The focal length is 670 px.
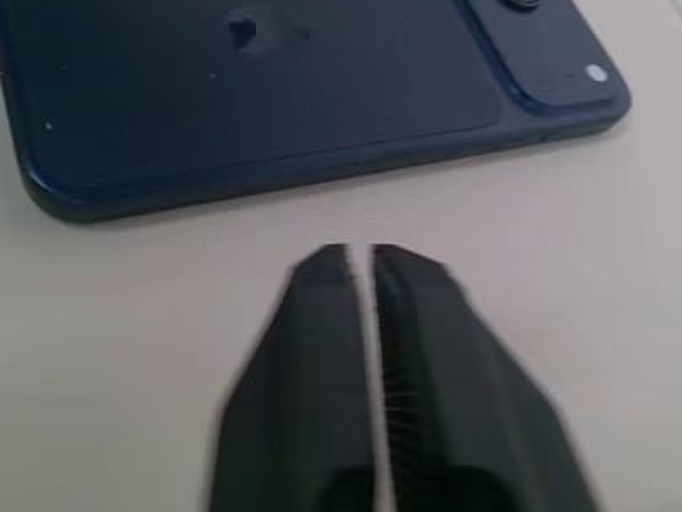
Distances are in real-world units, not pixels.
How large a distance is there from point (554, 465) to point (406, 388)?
0.015 m

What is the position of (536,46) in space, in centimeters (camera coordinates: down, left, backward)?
(-6.4, -5.9, -20.2)

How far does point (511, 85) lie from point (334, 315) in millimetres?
140

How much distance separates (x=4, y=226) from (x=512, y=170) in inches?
5.34

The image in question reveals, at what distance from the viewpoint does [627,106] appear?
0.678 ft

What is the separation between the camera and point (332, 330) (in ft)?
0.237

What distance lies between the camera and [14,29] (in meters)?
0.147

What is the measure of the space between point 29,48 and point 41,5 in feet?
0.044

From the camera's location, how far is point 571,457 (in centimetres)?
6.5

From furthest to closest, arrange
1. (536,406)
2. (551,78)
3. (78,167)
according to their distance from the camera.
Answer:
(551,78) > (78,167) > (536,406)

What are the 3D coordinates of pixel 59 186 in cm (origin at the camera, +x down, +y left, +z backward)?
(-1.5, 5.9, -13.5)

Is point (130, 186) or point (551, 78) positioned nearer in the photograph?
point (130, 186)

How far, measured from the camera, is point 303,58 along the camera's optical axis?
0.172 m

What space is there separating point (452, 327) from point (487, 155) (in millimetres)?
130

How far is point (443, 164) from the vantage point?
187 millimetres

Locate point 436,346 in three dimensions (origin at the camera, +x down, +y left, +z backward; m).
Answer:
(0.009, -0.010, -0.070)

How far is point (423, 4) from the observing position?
0.646 feet

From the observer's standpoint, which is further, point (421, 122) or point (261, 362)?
point (421, 122)

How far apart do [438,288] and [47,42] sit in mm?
118

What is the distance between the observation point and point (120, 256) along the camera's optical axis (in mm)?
144

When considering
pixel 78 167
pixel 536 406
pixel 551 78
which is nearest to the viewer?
pixel 536 406

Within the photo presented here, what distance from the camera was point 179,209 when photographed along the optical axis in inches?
6.01
